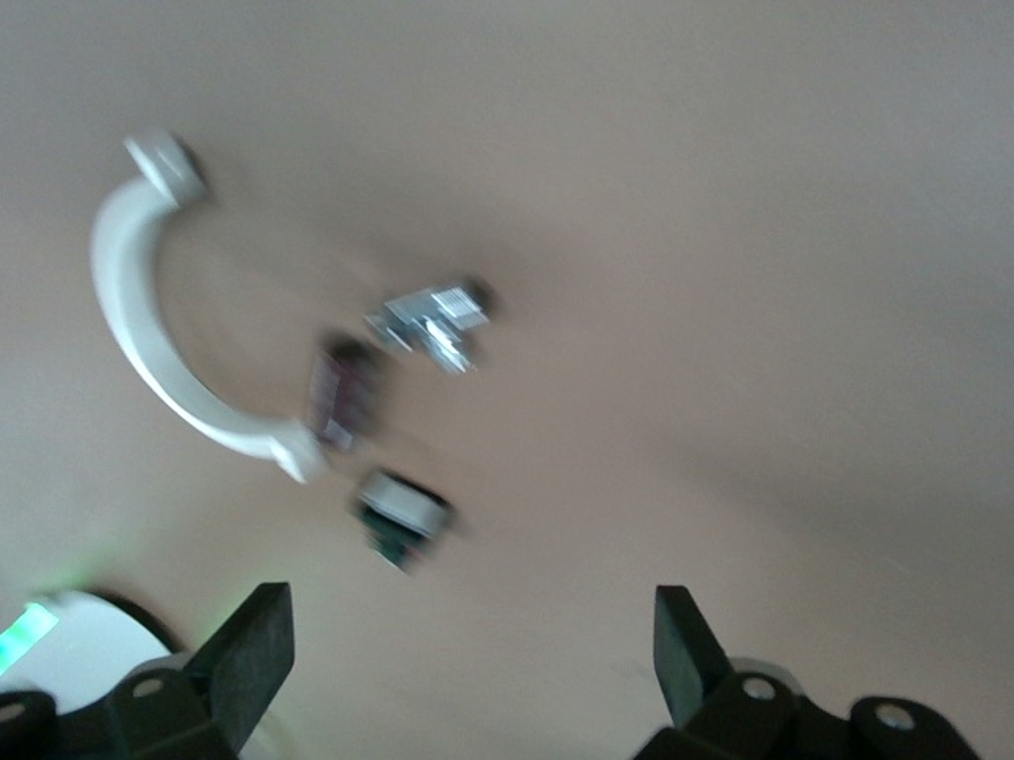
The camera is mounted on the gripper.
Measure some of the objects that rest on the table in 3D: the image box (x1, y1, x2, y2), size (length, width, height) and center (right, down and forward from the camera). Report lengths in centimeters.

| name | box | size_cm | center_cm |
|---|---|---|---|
| silver metal connector | [366, 280, 490, 374] | [6.8, 4.5, 2.1] | [-3.7, -2.6, 31.5] |

